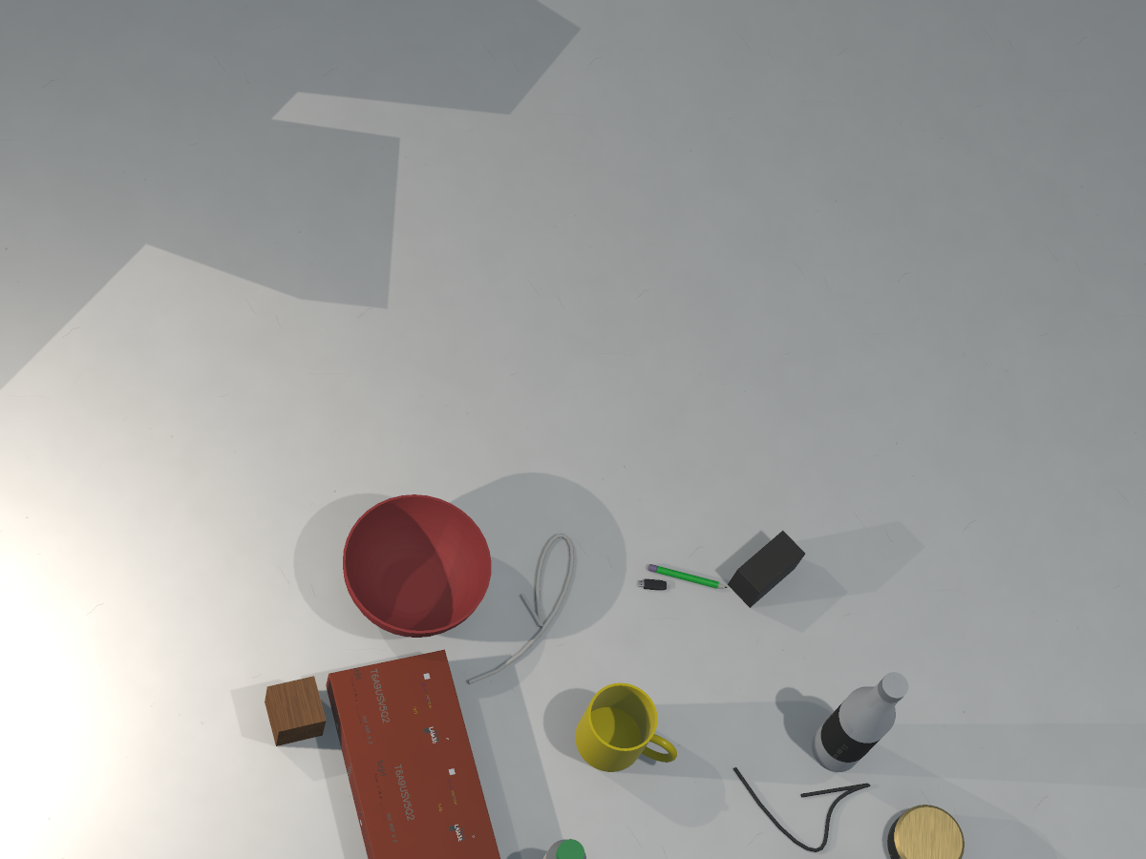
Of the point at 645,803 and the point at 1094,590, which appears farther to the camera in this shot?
the point at 1094,590

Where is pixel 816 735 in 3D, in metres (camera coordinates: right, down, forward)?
(0.288, 0.362, 2.607)

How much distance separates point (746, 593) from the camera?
2663 mm

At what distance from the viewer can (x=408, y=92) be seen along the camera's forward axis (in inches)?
114.74

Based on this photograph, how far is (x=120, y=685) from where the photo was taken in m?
2.500

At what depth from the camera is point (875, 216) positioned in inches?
116.61

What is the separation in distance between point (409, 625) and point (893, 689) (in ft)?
1.869

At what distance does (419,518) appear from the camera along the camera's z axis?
261.3cm

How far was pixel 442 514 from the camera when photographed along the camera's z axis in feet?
8.542

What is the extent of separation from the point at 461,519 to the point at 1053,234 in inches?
37.83

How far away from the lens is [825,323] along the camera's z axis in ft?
9.433

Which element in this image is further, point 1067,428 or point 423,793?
point 1067,428

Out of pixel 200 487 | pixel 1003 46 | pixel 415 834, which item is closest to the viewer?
pixel 415 834

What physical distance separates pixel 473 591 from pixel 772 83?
88.8 centimetres

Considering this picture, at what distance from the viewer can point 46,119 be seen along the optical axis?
9.183 feet

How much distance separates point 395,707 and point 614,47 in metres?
1.011

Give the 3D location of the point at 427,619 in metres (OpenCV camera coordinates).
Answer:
(-0.171, 0.224, 2.591)

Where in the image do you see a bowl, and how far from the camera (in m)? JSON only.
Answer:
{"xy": [416, 565], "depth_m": 2.623}
